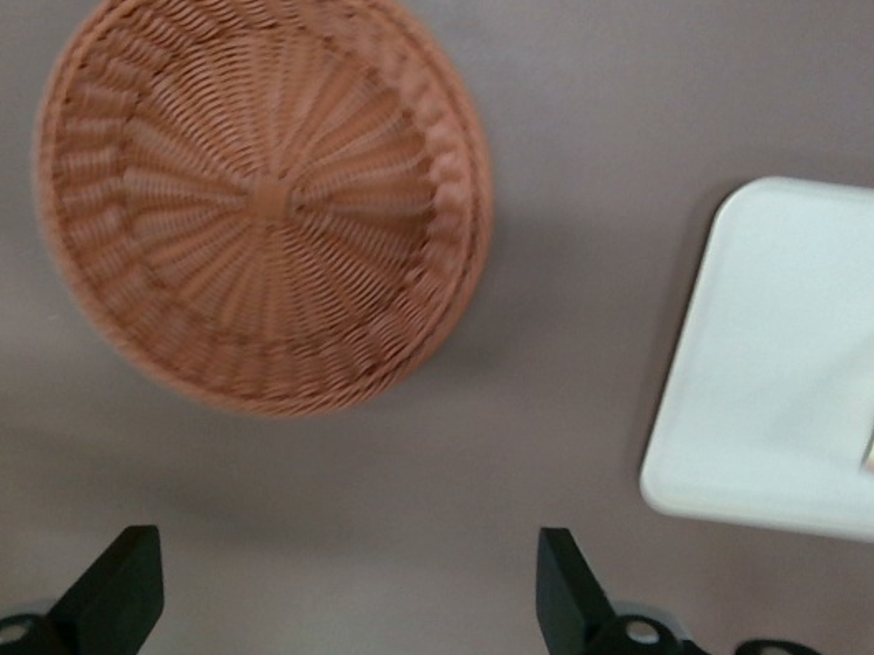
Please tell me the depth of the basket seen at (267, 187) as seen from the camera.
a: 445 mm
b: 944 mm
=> a: 445 mm
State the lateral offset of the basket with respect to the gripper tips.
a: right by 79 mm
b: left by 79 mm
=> b: left by 79 mm
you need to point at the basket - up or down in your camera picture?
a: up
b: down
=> a: up
